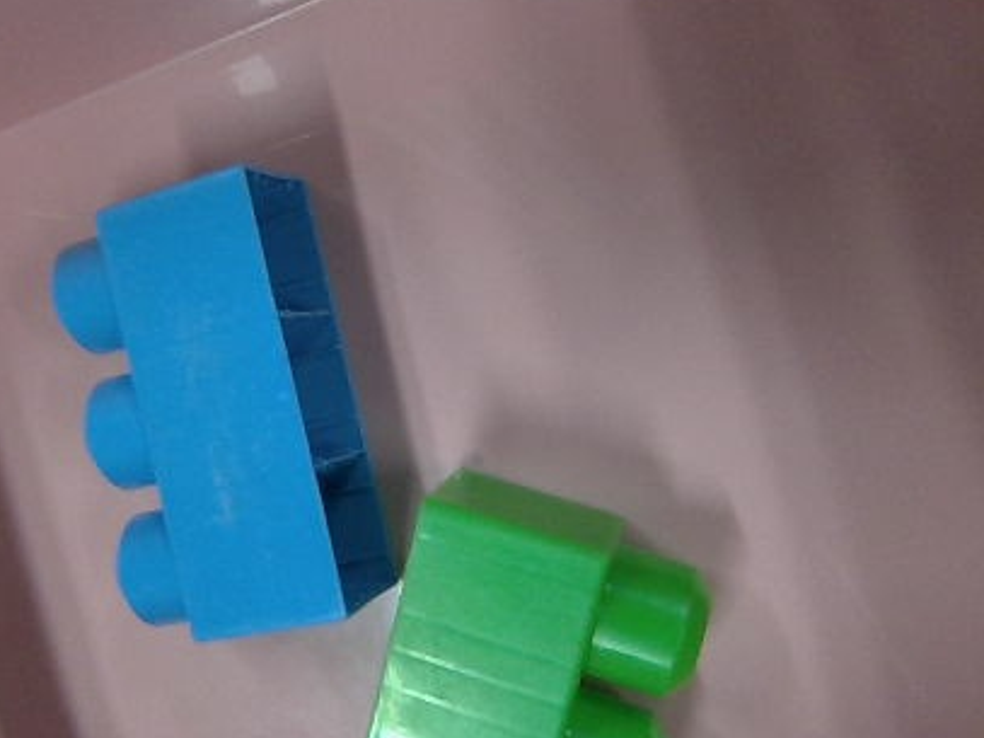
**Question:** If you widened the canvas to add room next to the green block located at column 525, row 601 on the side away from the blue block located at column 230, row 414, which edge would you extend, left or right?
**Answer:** right

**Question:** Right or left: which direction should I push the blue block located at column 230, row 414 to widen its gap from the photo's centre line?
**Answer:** left

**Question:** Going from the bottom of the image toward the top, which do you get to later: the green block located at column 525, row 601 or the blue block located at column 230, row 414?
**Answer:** the blue block

